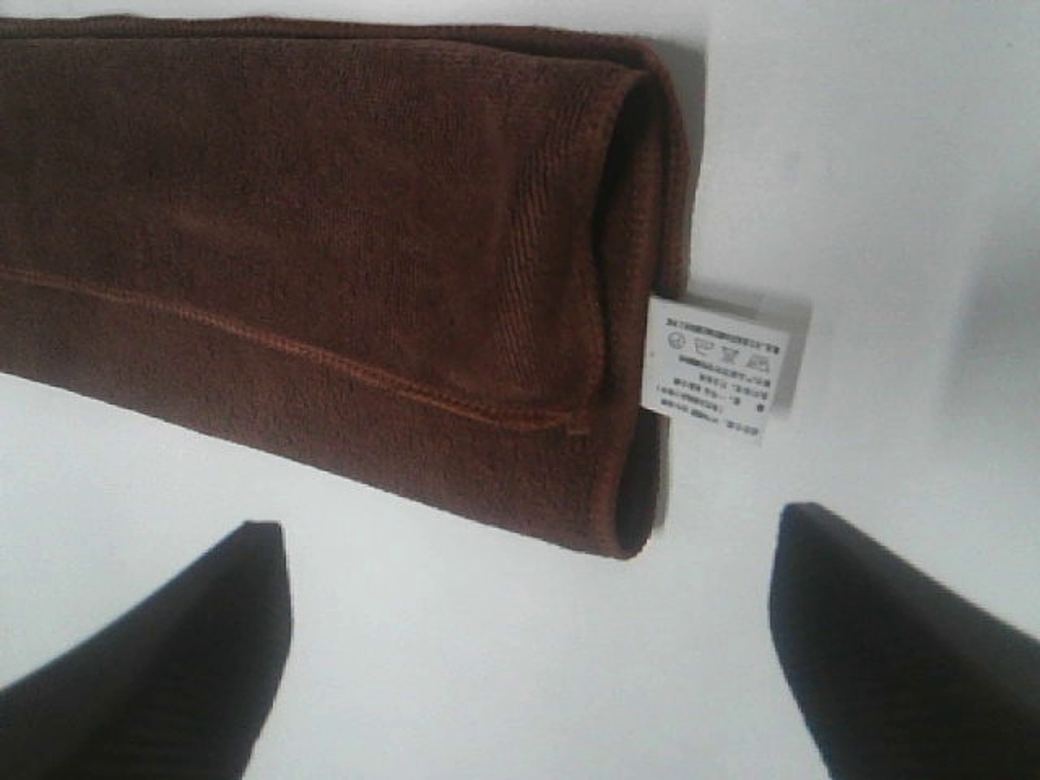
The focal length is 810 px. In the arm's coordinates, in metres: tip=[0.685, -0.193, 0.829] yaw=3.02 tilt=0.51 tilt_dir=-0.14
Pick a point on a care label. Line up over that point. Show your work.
Care label: at (723, 356)
Spot straight below the gripper: (672, 404)
Gap right in the picture ≈ 0.010 m
Gap up in the picture ≈ 0.013 m
Picture right, in the arm's axes = (cos(yaw), sin(yaw)) = (cos(3.02), sin(3.02)) = (-0.993, 0.121)
Picture up, in the arm's axes = (-sin(yaw), cos(yaw)) = (-0.121, -0.993)
Move = gap right × picture right + gap up × picture up = 0.010 × (-0.993, 0.121) + 0.013 × (-0.121, -0.993) = (-0.012, -0.012) m
New position = tip + move = (0.685, -0.193) + (-0.012, -0.012) = (0.673, -0.205) m
Distance to move = √((-0.012)² + (-0.012)²) = 0.017 m
Lined up already (within 0.02 m)? 0.017 < 0.02, so yes
